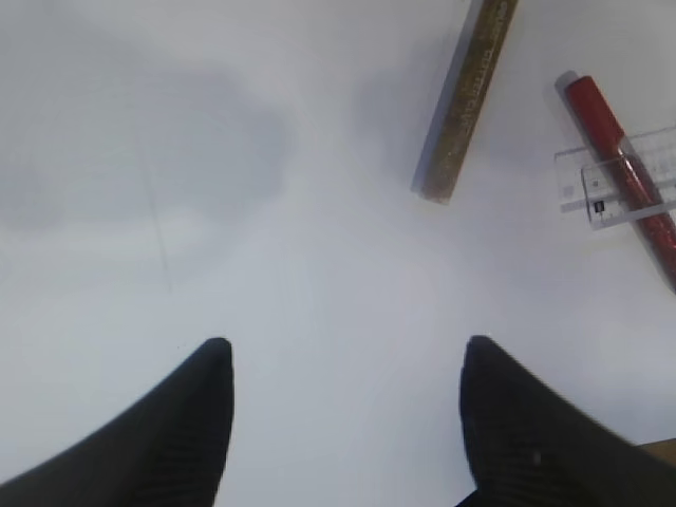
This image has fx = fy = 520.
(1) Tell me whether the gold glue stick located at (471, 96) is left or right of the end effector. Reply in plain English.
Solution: Relative to the gripper, the gold glue stick located at (471, 96) is on the right.
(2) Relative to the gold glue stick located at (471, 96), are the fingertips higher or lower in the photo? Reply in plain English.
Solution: The fingertips are lower in the photo.
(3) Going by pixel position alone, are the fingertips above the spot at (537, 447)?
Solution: Yes.
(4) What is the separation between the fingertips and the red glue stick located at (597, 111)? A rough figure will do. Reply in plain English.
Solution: From the fingertips, the distance to the red glue stick located at (597, 111) comes to 7 inches.
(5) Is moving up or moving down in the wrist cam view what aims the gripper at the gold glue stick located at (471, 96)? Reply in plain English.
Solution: To point straight at the gold glue stick located at (471, 96), the robot's hand shifts in its camera picture up.
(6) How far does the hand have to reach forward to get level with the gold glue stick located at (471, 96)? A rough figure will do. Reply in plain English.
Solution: The forward distance from the fingertips along the tool axis to the gold glue stick located at (471, 96) is 5 inches.
